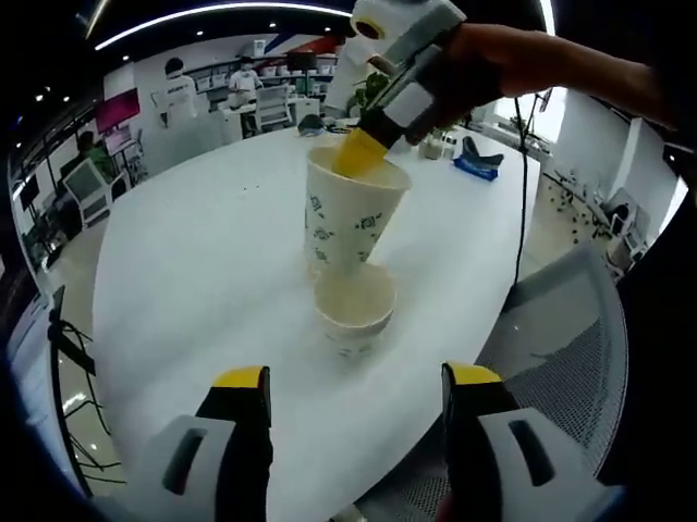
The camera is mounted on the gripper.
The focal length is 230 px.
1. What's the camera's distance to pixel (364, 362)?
9.9 in
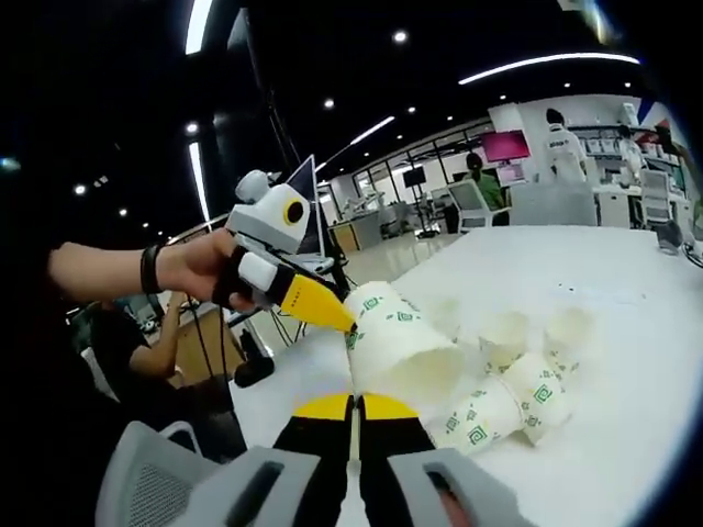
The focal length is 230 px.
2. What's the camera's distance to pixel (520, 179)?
80.4 in
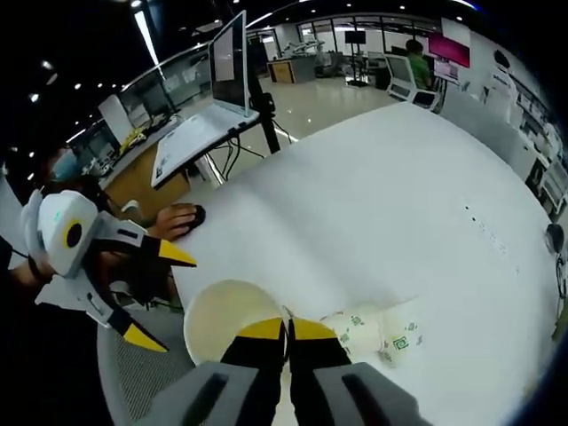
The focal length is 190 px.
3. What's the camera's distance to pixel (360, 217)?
12.9 in
